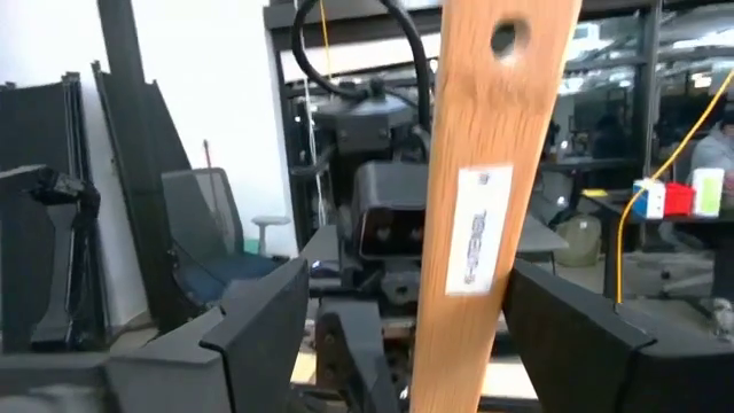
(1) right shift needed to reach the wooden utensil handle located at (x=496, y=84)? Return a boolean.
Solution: true
